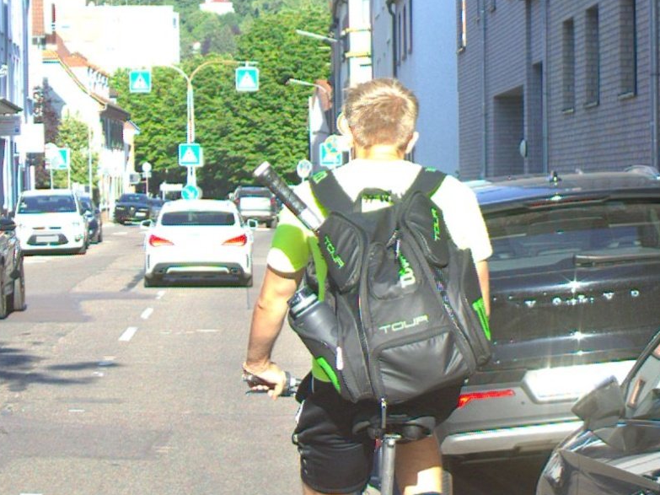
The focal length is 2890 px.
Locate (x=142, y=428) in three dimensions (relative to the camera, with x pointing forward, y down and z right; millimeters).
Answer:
(18887, 1181, -1225)

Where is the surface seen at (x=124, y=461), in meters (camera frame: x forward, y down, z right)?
(16.98, 1.25, -1.21)

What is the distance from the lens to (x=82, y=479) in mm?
15760

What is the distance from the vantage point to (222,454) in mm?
17719

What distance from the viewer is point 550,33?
151 ft

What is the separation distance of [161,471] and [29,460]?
955 millimetres

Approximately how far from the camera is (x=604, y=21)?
39.0 meters

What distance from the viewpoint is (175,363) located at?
25770 mm

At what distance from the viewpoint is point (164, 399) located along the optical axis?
21762 mm

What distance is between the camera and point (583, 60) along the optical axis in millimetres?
41617

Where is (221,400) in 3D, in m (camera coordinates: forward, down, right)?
(21.90, 1.15, -0.83)

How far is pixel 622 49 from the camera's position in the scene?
3830 cm

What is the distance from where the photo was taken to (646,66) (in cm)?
3504
